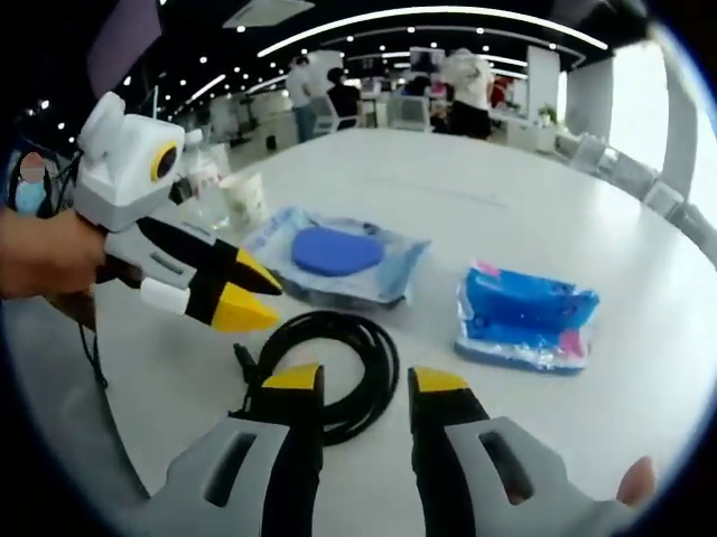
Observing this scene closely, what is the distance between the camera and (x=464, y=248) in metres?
0.26

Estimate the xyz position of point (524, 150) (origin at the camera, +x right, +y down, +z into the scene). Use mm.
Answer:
(1914, -1347, 2102)

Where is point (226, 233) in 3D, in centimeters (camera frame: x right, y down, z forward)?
(-22.1, -5.0, 33.8)

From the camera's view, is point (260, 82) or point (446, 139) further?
point (260, 82)

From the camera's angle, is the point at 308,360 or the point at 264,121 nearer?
the point at 308,360

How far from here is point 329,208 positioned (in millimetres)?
363

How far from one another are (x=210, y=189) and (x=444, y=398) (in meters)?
0.40

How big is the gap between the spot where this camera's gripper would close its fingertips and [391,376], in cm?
3.9

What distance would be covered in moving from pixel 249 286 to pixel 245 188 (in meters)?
0.18

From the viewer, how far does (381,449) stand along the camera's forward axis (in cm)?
11.6

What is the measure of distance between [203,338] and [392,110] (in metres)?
2.82

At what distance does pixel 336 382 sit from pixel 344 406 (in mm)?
25

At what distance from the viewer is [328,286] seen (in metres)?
0.21

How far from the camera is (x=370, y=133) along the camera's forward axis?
886mm

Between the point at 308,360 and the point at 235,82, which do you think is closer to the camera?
the point at 308,360

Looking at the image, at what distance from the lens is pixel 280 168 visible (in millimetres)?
583

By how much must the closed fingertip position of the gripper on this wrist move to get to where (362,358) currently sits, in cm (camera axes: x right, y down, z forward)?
(-1.2, 1.6, 4.2)

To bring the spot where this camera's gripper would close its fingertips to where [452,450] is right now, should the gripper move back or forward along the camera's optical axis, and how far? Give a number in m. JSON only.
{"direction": "back", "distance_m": 0.083}

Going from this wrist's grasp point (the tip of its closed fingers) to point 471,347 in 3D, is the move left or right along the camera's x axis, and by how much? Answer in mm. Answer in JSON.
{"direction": "right", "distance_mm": 71}

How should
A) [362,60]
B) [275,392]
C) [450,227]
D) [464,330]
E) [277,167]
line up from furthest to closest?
1. [362,60]
2. [277,167]
3. [450,227]
4. [464,330]
5. [275,392]

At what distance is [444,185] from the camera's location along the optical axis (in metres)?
0.41

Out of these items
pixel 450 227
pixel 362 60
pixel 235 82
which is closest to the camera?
pixel 450 227

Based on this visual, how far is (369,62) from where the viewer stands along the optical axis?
2.41 metres

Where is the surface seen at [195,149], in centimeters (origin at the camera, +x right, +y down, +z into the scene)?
(-26.5, -18.1, 27.3)

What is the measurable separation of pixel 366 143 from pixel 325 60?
11.185 feet

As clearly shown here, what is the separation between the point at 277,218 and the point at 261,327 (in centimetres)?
19.2

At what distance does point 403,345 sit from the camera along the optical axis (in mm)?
177
